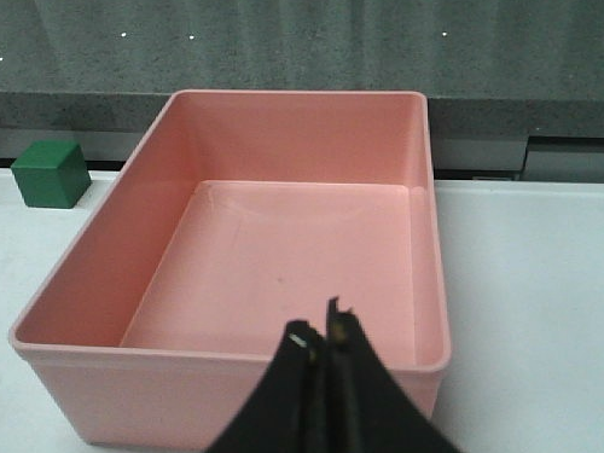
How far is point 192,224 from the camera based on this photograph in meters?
0.564

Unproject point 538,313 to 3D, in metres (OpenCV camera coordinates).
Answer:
(0.182, 0.067, 0.461)

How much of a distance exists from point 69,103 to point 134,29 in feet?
0.512

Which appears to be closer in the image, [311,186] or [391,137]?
[391,137]

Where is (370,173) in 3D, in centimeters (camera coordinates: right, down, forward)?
(6.8, -5.3, 59.0)

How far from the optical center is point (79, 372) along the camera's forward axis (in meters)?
0.338

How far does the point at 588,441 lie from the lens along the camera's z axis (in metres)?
0.378

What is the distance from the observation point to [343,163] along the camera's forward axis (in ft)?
1.926

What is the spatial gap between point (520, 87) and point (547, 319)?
23.3 centimetres

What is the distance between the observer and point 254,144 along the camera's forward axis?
0.586 metres

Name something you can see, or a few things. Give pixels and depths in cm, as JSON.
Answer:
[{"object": "pink bin", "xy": [233, 276], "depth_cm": 50.5}]

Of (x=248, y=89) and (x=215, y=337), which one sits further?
(x=248, y=89)

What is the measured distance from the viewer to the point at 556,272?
0.495 m

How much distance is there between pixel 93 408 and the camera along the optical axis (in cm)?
36.4

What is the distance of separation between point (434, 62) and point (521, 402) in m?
0.365

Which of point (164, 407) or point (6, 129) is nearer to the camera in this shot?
point (164, 407)

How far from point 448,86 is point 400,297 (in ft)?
0.746

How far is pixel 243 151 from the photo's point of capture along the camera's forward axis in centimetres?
59.3
